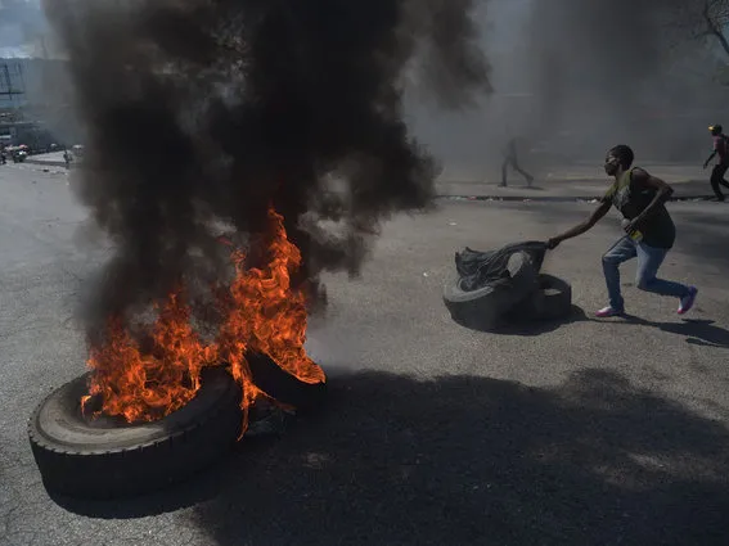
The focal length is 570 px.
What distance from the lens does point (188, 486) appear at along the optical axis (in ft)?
11.4

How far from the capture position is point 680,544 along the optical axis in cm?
285

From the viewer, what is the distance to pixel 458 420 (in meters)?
4.08

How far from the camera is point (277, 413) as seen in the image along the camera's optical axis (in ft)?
13.8

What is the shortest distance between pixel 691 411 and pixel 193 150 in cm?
407

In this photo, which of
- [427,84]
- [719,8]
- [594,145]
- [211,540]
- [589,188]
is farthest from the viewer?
[594,145]

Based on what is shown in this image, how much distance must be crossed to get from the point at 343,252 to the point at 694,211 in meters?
10.9

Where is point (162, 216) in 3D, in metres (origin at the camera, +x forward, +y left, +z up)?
(4.08, 1.44, 0.40)

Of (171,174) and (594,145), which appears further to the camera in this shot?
(594,145)

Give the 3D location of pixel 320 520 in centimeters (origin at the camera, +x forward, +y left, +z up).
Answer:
(309, 24, -135)

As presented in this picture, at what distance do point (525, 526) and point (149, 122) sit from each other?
3477mm

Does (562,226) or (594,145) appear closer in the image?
(562,226)

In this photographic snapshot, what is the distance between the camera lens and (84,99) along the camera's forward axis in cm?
401

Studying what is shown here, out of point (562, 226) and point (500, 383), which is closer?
point (500, 383)

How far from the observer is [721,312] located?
621 cm

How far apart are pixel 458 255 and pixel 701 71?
4977 centimetres

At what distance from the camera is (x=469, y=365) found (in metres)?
5.07

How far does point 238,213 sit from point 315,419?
1630mm

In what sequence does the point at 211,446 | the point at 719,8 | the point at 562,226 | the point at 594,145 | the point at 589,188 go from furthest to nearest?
1. the point at 594,145
2. the point at 719,8
3. the point at 589,188
4. the point at 562,226
5. the point at 211,446

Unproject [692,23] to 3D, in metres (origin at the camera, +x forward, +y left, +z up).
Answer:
(24.73, -14.31, 10.89)

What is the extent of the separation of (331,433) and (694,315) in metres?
4.44

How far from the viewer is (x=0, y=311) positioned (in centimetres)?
727

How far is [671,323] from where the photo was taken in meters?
5.94
